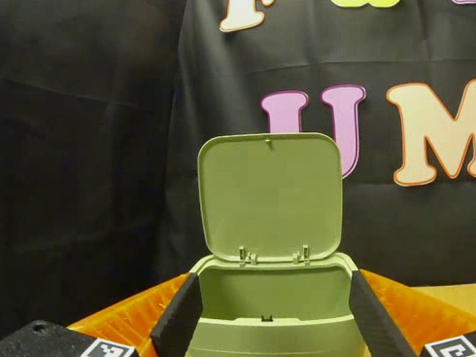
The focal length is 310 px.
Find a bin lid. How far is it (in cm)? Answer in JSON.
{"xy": [267, 173], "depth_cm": 39.0}
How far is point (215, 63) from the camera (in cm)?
97.6
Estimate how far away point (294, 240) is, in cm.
39.6
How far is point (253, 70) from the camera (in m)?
0.923
